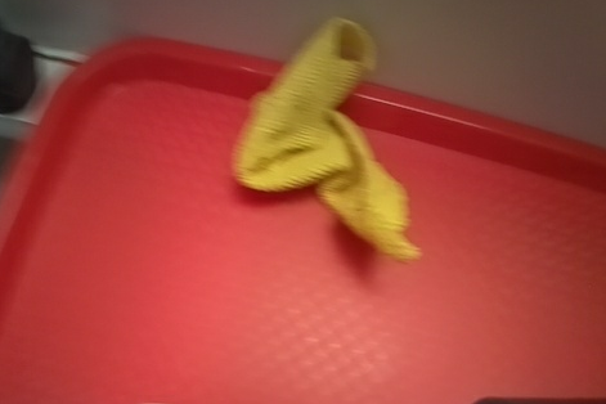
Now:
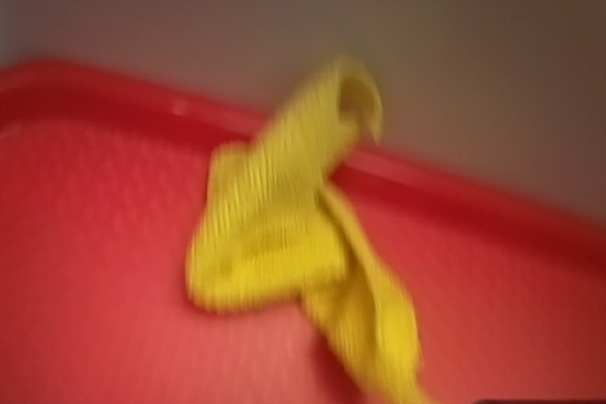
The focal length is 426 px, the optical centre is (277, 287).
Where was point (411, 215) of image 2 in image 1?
[411, 136]
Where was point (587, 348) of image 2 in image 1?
[569, 239]
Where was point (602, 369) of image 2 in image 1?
[584, 258]
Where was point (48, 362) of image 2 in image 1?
[141, 236]
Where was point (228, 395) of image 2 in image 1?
[265, 260]
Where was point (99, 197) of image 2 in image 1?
[176, 129]
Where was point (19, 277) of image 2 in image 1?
[123, 182]
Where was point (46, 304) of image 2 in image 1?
[141, 199]
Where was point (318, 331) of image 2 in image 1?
[334, 218]
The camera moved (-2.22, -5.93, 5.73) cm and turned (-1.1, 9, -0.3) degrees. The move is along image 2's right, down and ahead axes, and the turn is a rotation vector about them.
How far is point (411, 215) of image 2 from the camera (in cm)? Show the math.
Same point in image 1: (411, 136)
Lens distortion: small
Without the rotation = (411, 136) rotated by (1.1, -9, 0.3) degrees = (342, 133)
Disparity in y = 133 - 215 = -82 px
Pixels from centre = 133 - 287 = -154 px
Depth = (focal length * move down - pixels from centre * move ahead) / disparity = (426 * (-5.93) - (-154) * 5.73) / (-82) = (-2526.18 - (-882.42)) / (-82) = -1643.76 / (-82) = 20.0 cm
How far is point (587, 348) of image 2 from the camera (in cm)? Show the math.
Same point in image 1: (569, 239)
Lens distortion: too large to triangulate
Depth by eye: about 19.3 cm
